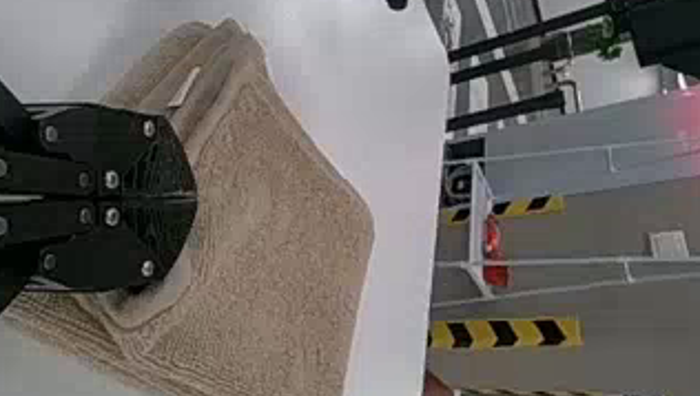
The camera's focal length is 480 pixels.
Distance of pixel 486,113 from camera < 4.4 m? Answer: yes
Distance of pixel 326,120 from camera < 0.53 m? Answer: yes
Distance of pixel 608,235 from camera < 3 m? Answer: yes
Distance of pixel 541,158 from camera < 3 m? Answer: yes
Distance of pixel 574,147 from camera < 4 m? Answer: yes
